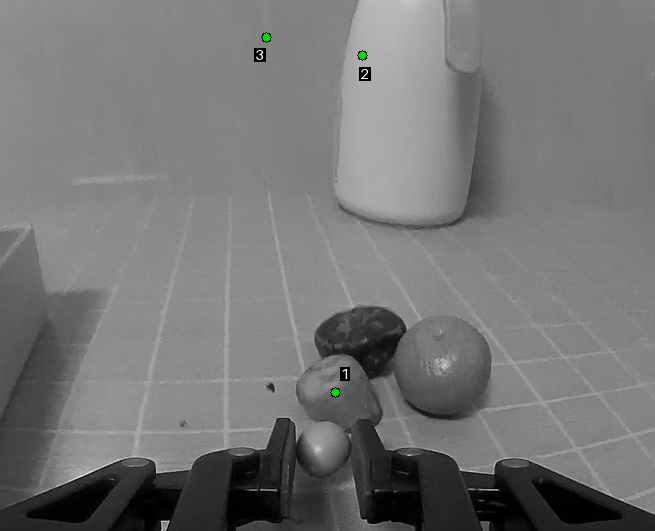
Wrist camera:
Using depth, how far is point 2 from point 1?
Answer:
0.305 m
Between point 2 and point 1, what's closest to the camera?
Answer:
point 1
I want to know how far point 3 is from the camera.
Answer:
0.467 m
